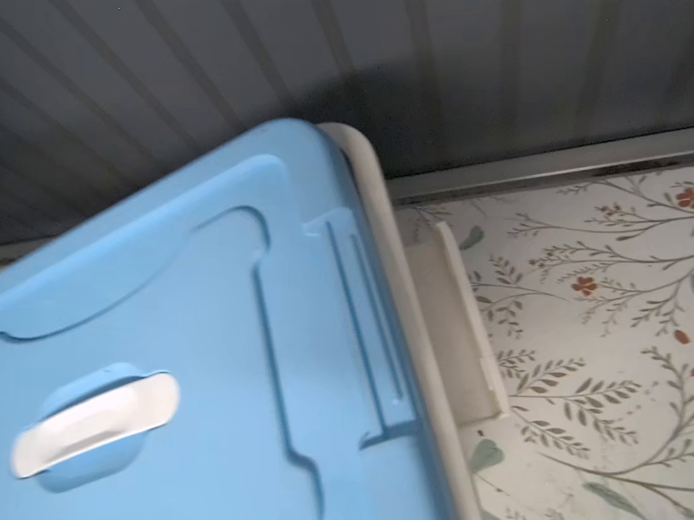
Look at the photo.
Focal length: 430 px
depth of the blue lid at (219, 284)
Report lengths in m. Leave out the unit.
0.225
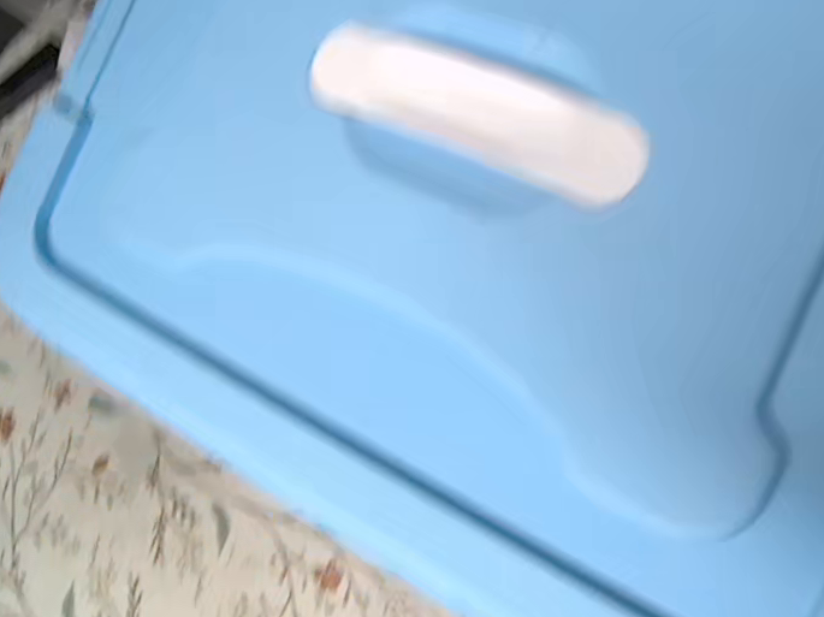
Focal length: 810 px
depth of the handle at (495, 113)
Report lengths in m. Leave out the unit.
0.229
